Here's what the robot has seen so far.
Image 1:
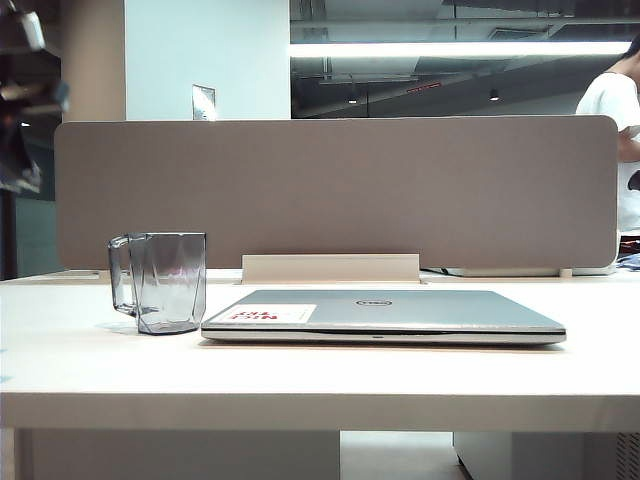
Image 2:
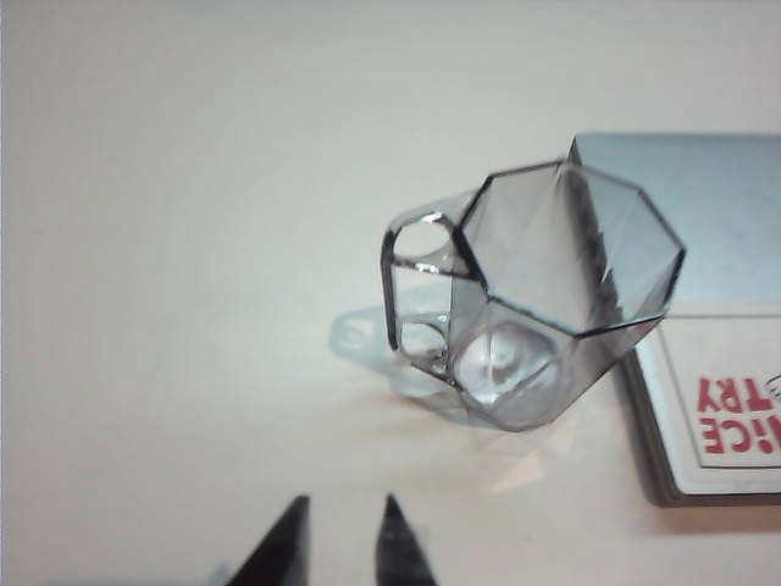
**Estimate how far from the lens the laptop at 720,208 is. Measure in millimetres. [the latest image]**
326

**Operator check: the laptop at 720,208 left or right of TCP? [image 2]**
right

